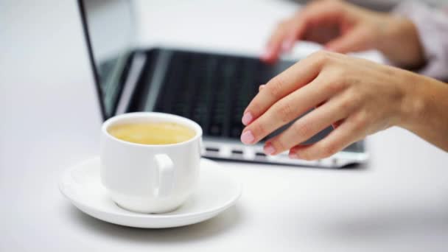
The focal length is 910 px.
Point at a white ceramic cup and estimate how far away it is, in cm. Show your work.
Location: (149, 166)
Edge pixels: (101, 162), (198, 170)
Apparent size = √((198 − 101)² + (170 − 162)²) = 97 px
Actual size ≈ 7.7 cm
Depth = focal length × actual size / apparent size = 910 × 7.7 / 97 = 72.2 cm
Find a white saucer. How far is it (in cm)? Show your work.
Location: (186, 214)
Edge pixels: (60, 191), (236, 200)
Apparent size = √((236 − 60)² + (200 − 191)²) = 176 px
Actual size ≈ 14.6 cm
Depth = focal length × actual size / apparent size = 910 × 14.6 / 176 = 75.5 cm
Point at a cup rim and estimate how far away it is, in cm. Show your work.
Location: (151, 115)
Edge pixels: (102, 125), (202, 130)
Apparent size = √((202 − 102)² + (130 − 125)²) = 100 px
Actual size ≈ 8.3 cm
Depth = focal length × actual size / apparent size = 910 × 8.3 / 100 = 75.5 cm
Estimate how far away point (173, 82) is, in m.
1.030
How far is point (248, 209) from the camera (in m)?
0.792
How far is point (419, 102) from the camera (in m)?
0.805
